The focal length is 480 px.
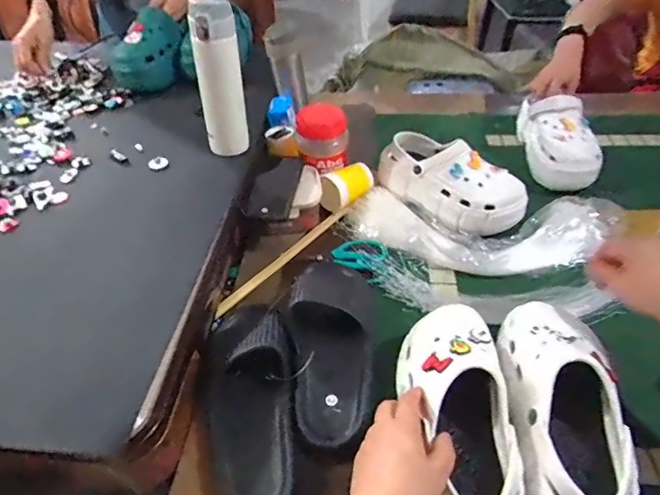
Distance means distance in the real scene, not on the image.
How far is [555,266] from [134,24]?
87.5 cm

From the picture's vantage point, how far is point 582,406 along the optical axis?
45.5cm

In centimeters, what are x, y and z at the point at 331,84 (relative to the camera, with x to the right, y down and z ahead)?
(0.4, -43.8, 128.1)

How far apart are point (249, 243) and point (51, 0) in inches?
28.07

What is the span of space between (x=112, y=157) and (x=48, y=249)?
186mm

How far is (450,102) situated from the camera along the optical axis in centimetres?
117.7

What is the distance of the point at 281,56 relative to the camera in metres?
0.88

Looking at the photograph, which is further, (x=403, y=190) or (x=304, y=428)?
(x=403, y=190)

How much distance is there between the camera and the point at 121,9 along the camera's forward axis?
109.9 centimetres

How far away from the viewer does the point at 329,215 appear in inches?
32.01

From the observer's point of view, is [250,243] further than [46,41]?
No

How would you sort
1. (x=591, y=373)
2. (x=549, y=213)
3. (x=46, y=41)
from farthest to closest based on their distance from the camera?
(x=46, y=41)
(x=549, y=213)
(x=591, y=373)

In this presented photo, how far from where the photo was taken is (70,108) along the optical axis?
89.3cm

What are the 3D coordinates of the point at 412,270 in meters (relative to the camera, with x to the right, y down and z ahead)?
(0.119, 0.034, 0.695)

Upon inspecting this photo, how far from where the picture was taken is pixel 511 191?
745 mm

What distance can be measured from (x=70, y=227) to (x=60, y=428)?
28.2cm

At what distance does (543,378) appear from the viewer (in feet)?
1.57

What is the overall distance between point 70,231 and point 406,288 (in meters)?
0.48

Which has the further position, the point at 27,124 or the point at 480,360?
the point at 27,124

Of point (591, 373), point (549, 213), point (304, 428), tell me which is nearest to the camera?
point (591, 373)

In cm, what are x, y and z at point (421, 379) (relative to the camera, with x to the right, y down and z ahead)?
(9.6, 13.7, 49.7)

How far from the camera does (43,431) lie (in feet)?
2.17

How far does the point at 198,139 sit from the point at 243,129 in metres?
0.10
